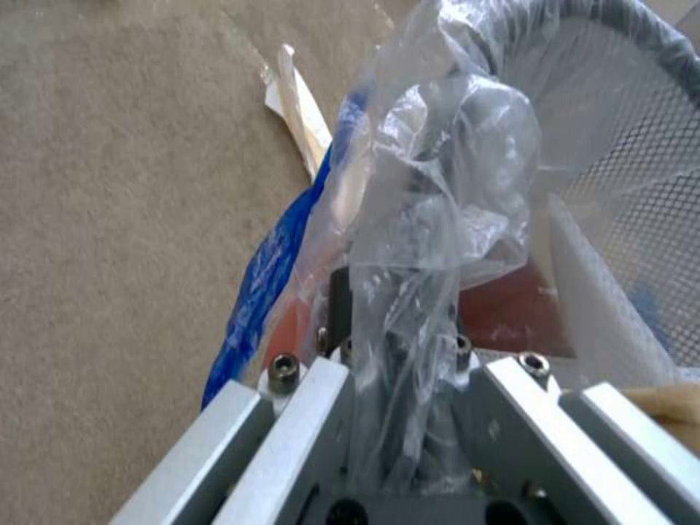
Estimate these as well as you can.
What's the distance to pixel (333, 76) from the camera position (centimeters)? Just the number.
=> 75.5
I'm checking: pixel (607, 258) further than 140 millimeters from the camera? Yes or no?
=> Yes.
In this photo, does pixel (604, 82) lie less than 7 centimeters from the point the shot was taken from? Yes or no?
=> No.
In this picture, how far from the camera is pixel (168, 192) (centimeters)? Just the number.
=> 42.7
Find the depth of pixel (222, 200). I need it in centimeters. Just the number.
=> 46.4
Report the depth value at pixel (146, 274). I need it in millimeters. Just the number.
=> 371
